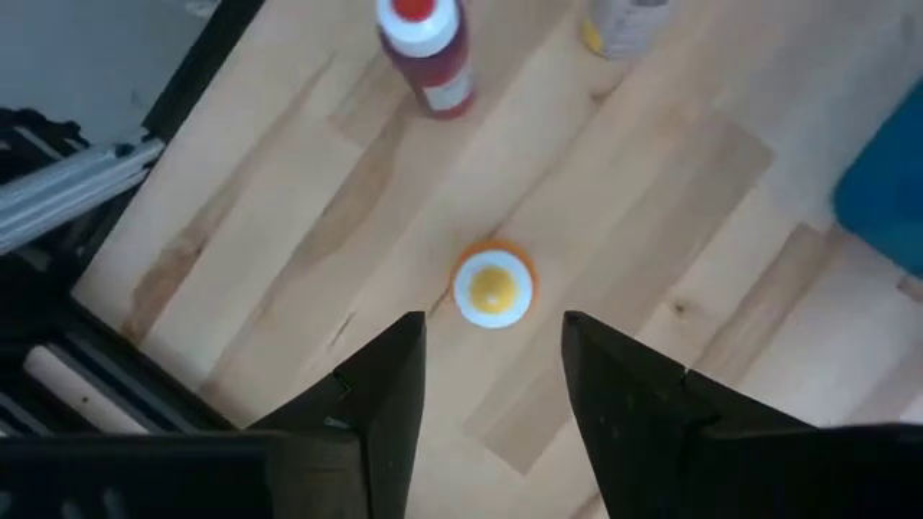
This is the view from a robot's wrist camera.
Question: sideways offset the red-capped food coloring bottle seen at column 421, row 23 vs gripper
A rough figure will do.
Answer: 2 centimetres to the left

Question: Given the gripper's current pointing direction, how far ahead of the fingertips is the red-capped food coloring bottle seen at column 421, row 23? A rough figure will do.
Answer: Approx. 8 centimetres

